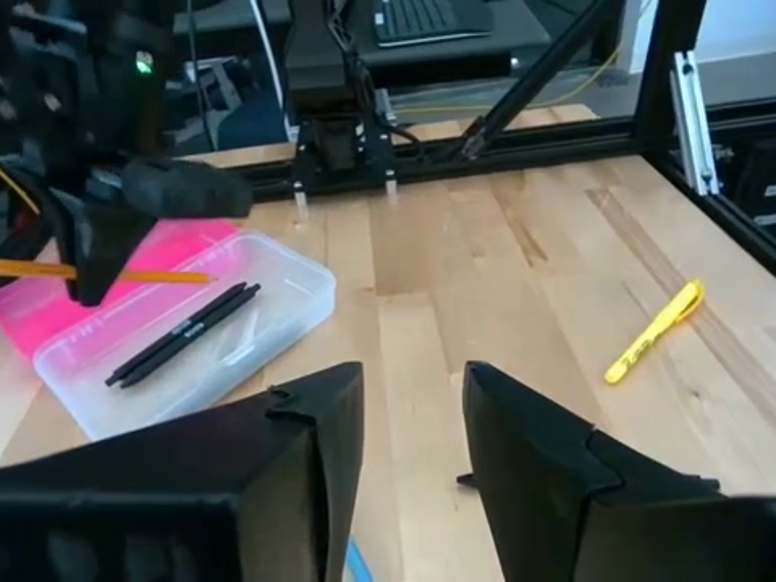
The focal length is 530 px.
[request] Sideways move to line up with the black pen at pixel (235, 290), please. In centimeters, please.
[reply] 12.7 centimeters to the left, roughly.
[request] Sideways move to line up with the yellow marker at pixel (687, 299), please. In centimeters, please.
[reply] 24.0 centimeters to the right, roughly.
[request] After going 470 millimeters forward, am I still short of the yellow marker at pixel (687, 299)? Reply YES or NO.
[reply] NO.
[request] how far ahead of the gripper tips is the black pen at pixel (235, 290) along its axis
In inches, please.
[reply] Still 13.7 inches.
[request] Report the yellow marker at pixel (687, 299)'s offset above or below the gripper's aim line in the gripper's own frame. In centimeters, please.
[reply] It's 8.5 centimeters down in the gripper's frame.
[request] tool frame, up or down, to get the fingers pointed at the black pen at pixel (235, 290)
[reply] It's down.
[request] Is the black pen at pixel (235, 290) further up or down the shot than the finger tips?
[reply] In the shot, the black pen at pixel (235, 290) appears further up.
